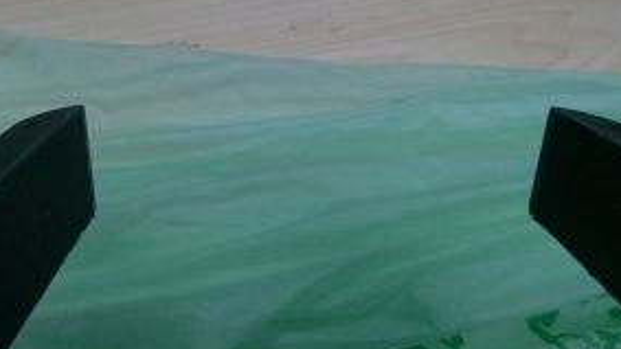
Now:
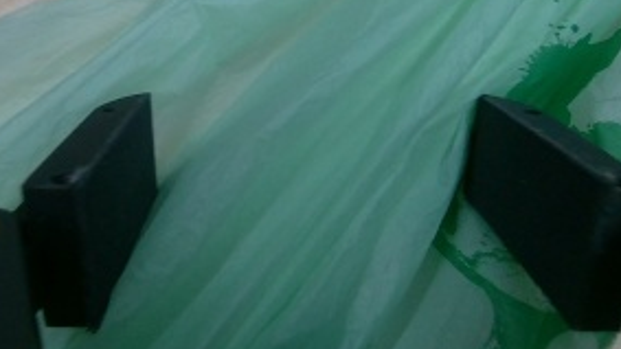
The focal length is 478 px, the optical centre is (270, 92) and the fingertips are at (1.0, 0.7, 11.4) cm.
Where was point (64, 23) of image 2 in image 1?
[337, 81]
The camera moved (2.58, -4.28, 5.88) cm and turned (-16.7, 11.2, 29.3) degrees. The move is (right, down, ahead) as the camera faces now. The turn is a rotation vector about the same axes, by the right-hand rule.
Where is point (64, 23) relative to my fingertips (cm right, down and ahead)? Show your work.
Match in image 1: (337, 81)
Lens distortion: small
With the camera's turn undone = (337, 81) rotated by (16.7, -11.2, -29.3) degrees = (196, -67)
Disparity in x = 196 - 64 = 132 px
Pixels from centre = 196 - 270 = -74 px
Depth = (focal length * move right - pixels from centre * move ahead) / disparity = (478 * 2.58 - (-74) * 5.88) / 132 = (1233.24 - (-435.12)) / 132 = 1668.36 / 132 = 12.6 cm
Right of the camera = (x - centre x) * depth / focal length = (64 - 270) * 12.6 / 478 = -5.4 cm
Down from the camera = (y - centre y) * depth / focal length = (23 - 92) * 12.6 / 478 = -1.8 cm
Offset = (right, down, depth) - fingertips = (-5.4, -1.8, 12.6) - (1.0, 0.7, 11.4) = (-6.4, -2.5, 1.2) cm
Between the fingers? no
